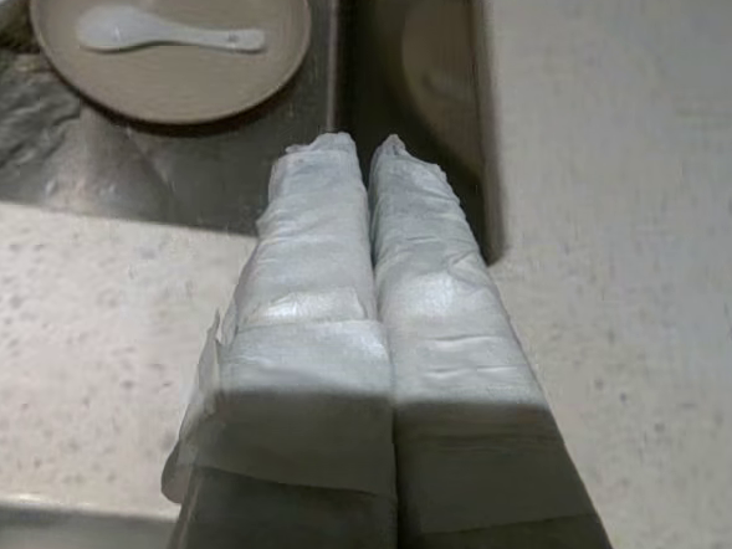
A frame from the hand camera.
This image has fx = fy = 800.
- How far back is the point at (92, 86) relative to the point at (457, 107), as seen by the camera? Tell me briefly.
- Close to 15.9 cm.
- How far back is the point at (279, 54) relative to the point at (16, 172), as seen by the camera? Tell me briefly.
- Close to 7.5 cm.
- How far is the point at (92, 86) located from the point at (177, 201)? Tell me briefly.
- Straight line: 9.5 cm.
- please estimate depth for the point at (353, 25)
Tell me briefly.
- Maybe 53.5 cm.
- Tell me how far into the scene the point at (103, 150) sits, measured from the camera. Tell me briefly.
- That's 47.6 cm.
- Find the depth of the point at (177, 201). Tell me briefly.
- Roughly 47.0 cm from the viewpoint.
